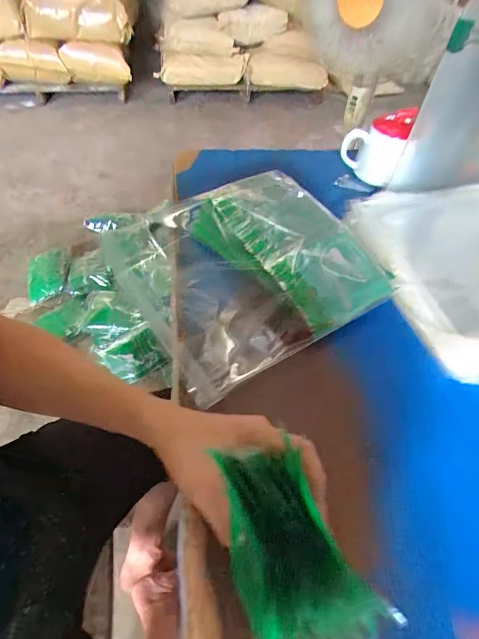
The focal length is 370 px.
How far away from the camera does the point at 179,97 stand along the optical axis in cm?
236.6

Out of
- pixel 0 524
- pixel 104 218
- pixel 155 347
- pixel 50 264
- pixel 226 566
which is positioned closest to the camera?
pixel 226 566

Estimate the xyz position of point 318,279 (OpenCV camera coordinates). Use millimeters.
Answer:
(94, -48, 445)

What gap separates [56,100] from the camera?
7.642ft

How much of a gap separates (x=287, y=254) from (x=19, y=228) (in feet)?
5.314

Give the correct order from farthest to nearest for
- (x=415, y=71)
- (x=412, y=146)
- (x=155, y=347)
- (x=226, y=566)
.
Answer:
(x=415, y=71)
(x=155, y=347)
(x=412, y=146)
(x=226, y=566)

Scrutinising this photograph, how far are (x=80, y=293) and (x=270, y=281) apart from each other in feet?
3.483

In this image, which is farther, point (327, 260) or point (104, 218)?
point (104, 218)

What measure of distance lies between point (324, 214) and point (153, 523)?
0.747 m

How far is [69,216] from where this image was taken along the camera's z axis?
1.656 metres

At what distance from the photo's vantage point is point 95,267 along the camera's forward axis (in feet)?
4.565

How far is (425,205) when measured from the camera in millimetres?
582

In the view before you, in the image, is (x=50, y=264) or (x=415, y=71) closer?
(x=50, y=264)

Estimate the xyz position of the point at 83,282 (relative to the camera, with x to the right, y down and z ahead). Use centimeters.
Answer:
(-56.6, -13.5, 134.9)

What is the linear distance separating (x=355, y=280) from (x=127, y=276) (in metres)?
1.023

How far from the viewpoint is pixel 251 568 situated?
0.205 metres

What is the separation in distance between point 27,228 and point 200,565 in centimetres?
171.5

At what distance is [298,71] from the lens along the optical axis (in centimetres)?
187.9

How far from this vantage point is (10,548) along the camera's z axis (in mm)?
403

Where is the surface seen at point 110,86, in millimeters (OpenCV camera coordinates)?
(-785, -1421, 2265)

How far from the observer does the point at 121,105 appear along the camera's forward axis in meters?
2.085

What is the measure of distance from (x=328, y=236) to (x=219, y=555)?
363 mm

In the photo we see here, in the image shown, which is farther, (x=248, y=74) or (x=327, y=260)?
(x=248, y=74)
